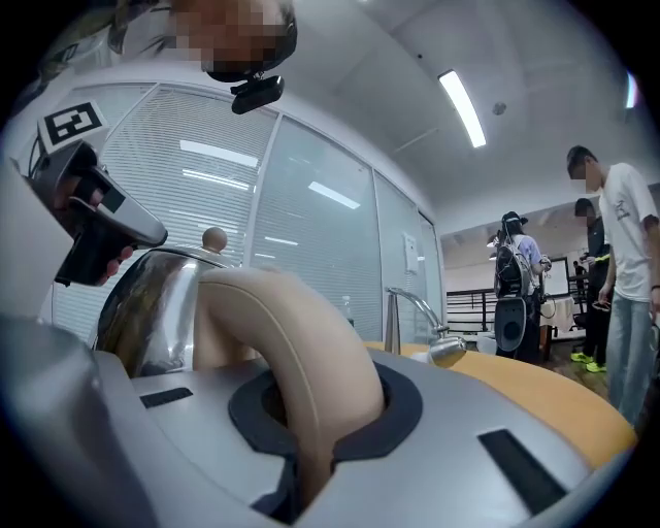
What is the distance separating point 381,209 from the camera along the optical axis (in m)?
1.53

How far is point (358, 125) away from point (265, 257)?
2.12 m

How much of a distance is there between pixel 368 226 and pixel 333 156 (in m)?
0.71

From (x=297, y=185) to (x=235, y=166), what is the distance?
401 mm

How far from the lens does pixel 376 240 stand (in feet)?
4.57

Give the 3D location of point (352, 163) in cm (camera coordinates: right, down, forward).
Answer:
(20.4, -100.1, 137.4)

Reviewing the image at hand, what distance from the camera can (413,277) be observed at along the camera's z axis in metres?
1.76

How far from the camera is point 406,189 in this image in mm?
2130

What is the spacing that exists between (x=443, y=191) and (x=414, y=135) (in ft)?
4.52

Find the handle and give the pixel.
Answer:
(299, 362)

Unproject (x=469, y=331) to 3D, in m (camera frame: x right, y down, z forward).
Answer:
(2.814, 1.366, 2.404)

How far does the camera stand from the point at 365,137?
1680 mm

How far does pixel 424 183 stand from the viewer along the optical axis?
2875 mm

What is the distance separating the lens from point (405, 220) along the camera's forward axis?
1.89 m

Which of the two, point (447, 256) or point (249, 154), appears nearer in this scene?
point (249, 154)

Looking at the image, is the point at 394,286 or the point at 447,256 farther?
the point at 447,256

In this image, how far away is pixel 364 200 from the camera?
4.529ft

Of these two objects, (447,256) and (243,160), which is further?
(447,256)
